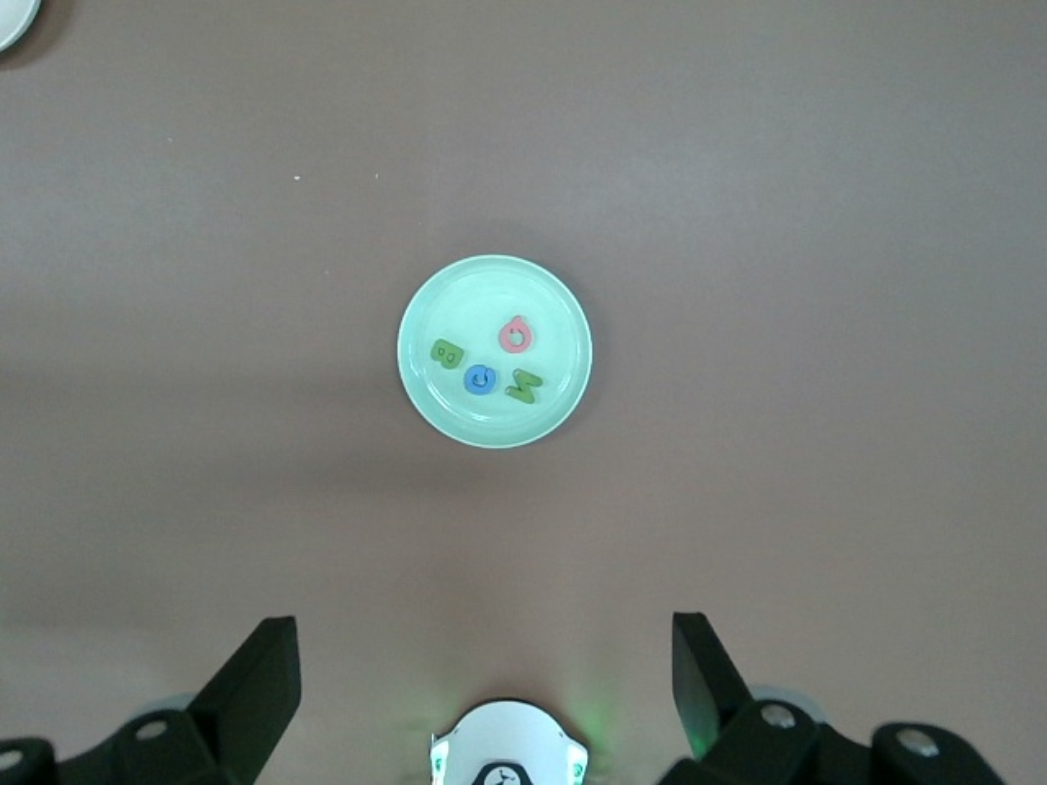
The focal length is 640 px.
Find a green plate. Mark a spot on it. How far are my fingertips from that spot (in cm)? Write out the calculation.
Where the fingertips would meet: at (485, 625), depth ≈ 16.4 cm
Green plate: at (496, 342), depth ≈ 66.3 cm
Ahead = object depth - fingertip depth = 66.3 - 16.4 = 49.9 cm
Right of the fingertips ≈ -2.1 cm
Down from the fingertips ≈ -11.5 cm
Total distance = √(ahead² + right² + down²) = √(49.9² + (-2.1)² + (-11.5)²) = 51.3 cm
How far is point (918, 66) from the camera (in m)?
0.599
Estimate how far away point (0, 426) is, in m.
0.704
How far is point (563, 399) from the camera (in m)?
0.660
